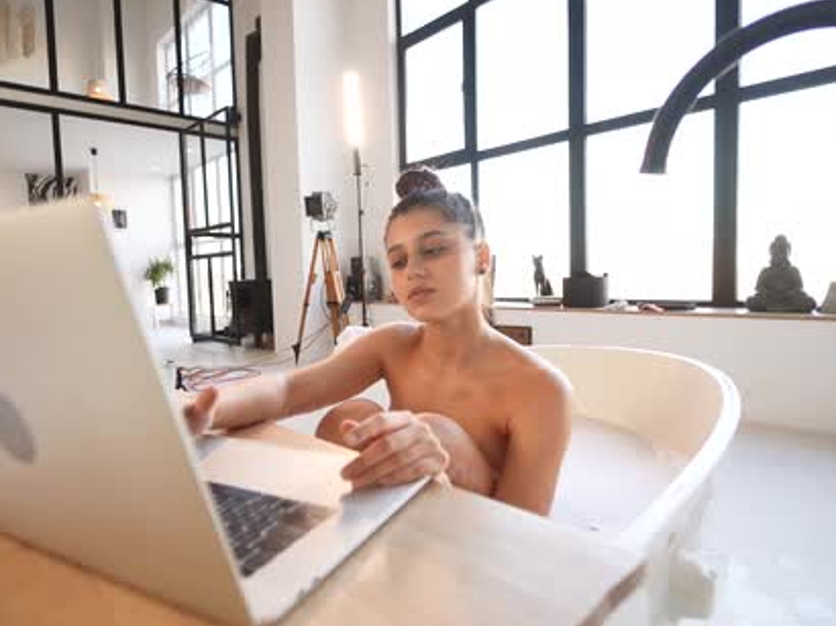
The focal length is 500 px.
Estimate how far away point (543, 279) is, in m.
3.71
